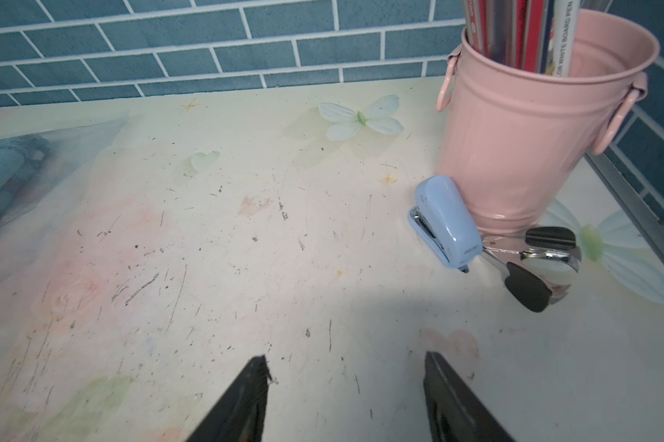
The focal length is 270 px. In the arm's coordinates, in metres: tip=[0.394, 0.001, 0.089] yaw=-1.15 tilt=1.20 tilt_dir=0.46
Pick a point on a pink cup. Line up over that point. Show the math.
Pink cup: at (526, 122)
Where the gripper would land: (352, 408)
Error right in the image ≈ 0.104 m
Error up in the image ≈ 0.109 m
Image right, in the arm's axes = (cos(yaw), sin(yaw)) = (cos(-1.15), sin(-1.15)) = (0.408, -0.913)
Image up, in the arm's axes = (-sin(yaw), cos(yaw)) = (0.913, 0.408)
Move = error right × image right + error up × image up = 0.104 × (0.408, -0.913) + 0.109 × (0.913, 0.408) = (0.142, -0.050) m
Goal = tip + move = (0.394, 0.001) + (0.142, -0.050) = (0.536, -0.049) m
Distance to move = √(0.142² + (-0.050)²) = 0.151 m
Already lined up (within 0.02 m)? 0.151 ≥ 0.02, so no
